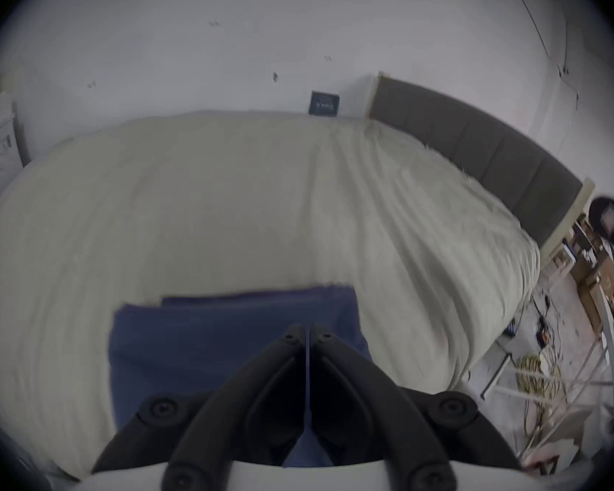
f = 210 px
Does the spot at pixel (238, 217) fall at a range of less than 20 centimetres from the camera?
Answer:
no
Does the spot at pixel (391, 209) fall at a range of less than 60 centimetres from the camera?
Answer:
yes
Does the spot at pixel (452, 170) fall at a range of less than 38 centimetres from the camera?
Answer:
no
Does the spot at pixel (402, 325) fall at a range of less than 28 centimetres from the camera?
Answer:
yes
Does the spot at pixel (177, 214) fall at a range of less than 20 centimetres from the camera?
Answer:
no
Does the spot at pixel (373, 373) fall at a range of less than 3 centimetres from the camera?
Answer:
no
